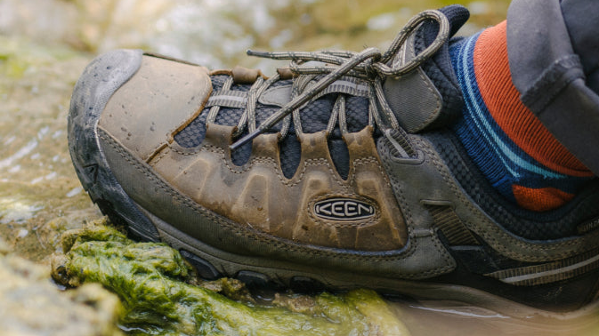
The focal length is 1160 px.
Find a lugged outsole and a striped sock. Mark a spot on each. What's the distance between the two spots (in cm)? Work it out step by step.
Lugged outsole: pixel (257, 266), depth ≈ 60.4 cm
Striped sock: pixel (510, 128), depth ≈ 57.1 cm
Offset in the image plane ≈ 14.7 cm
Depth offset = 60.4 − 57.1 = 3.3 cm
Straight-line distance = √(offset in the image plane² + depth offset²) = √(14.7² + 3.3²) = 15.1 cm
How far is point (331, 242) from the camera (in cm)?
59.1
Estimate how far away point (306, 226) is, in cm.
59.0
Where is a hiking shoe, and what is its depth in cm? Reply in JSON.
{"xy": [335, 180], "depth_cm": 59.1}
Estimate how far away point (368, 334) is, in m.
0.58
